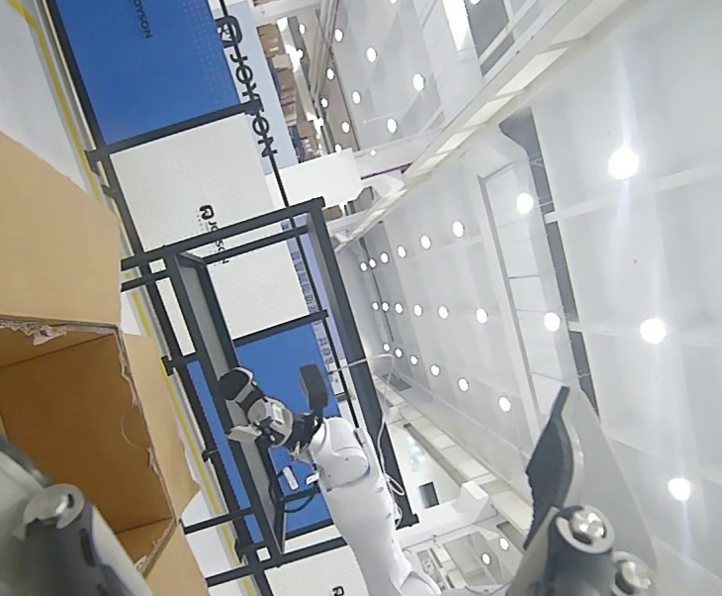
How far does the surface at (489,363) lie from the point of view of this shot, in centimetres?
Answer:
670.0
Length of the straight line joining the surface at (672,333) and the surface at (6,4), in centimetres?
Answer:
575.0
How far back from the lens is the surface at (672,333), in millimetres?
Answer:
4776
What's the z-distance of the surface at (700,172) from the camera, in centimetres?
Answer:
447.2
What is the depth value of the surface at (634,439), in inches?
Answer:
204.2
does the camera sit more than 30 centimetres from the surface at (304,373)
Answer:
yes
